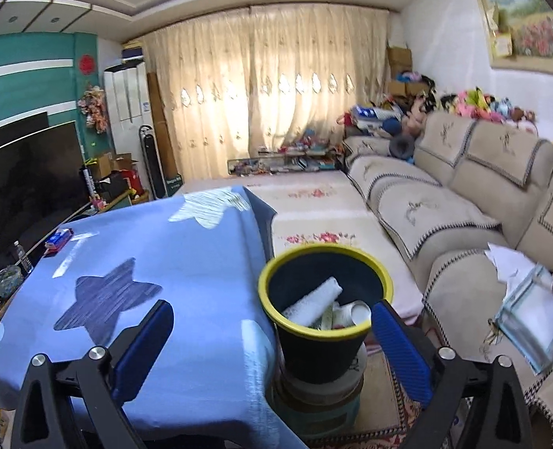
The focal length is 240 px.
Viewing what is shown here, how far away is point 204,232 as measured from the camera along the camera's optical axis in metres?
0.476

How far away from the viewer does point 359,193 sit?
6.240ft

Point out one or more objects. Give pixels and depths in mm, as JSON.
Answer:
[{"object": "yellow-rimmed bin", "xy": [326, 335], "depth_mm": 288}]

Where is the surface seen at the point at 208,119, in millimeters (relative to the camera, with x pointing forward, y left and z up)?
(2640, 809, 1280)

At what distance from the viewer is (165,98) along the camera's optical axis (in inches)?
97.45

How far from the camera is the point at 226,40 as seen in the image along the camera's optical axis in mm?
2164

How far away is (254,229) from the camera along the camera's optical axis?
21.44 inches

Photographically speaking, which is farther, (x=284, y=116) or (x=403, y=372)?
(x=284, y=116)

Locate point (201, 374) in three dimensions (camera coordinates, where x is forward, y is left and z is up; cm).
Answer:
(20.8, 7.8, -15.6)

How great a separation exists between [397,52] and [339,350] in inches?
117.18

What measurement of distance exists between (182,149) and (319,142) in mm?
1692

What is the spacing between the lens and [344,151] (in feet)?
7.291

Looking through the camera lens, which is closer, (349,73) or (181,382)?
(181,382)

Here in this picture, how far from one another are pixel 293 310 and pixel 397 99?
2554mm

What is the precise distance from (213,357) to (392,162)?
1.813 metres

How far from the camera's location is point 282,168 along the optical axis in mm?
2539

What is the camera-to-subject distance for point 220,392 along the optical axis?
0.190m

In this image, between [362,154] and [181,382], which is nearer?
[181,382]
